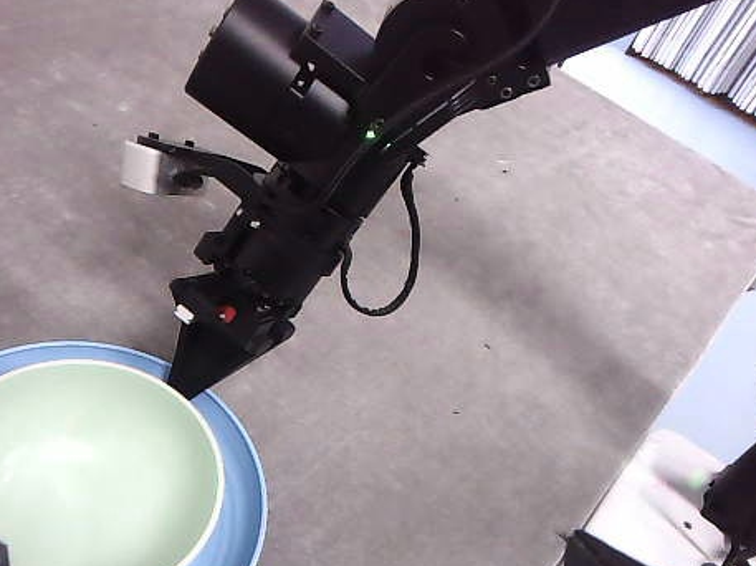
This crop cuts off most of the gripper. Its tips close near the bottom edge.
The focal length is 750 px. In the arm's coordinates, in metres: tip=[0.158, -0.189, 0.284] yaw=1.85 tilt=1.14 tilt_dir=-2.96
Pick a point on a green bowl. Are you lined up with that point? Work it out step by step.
Green bowl: at (71, 482)
Going straight down, the gripper lands: below the picture
Gap right in the picture ≈ -0.073 m
Gap up in the picture ≈ 0.184 m
Picture right, in the arm's axes = (cos(yaw), sin(yaw)) = (cos(1.85), sin(1.85)) = (-0.276, 0.961)
Picture up, in the arm's axes = (-sin(yaw), cos(yaw)) = (-0.961, -0.276)
Move = gap right × picture right + gap up × picture up = -0.073 × (-0.276, 0.961) + 0.184 × (-0.961, -0.276) = (-0.157, -0.121) m
Goal = tip + move = (0.158, -0.189) + (-0.157, -0.121) = (0.001, -0.310) m
Distance to move = √((-0.157)² + (-0.121)²) = 0.198 m
Lined up (within 0.02 m)? 0.198 ≥ 0.02, so no
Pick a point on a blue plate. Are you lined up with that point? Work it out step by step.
Blue plate: at (242, 517)
Going straight down, the gripper lands: below the picture
Gap right in the picture ≈ 0.021 m
Gap up in the picture ≈ 0.169 m
Picture right, in the arm's axes = (cos(yaw), sin(yaw)) = (cos(1.85), sin(1.85)) = (-0.276, 0.961)
Picture up, in the arm's axes = (-sin(yaw), cos(yaw)) = (-0.961, -0.276)
Move = gap right × picture right + gap up × picture up = 0.021 × (-0.276, 0.961) + 0.169 × (-0.961, -0.276) = (-0.168, -0.026) m
Goal = tip + move = (0.158, -0.189) + (-0.168, -0.026) = (-0.010, -0.215) m
Distance to move = √((-0.168)² + (-0.026)²) = 0.170 m
Lined up (within 0.02 m)? 0.170 ≥ 0.02, so no
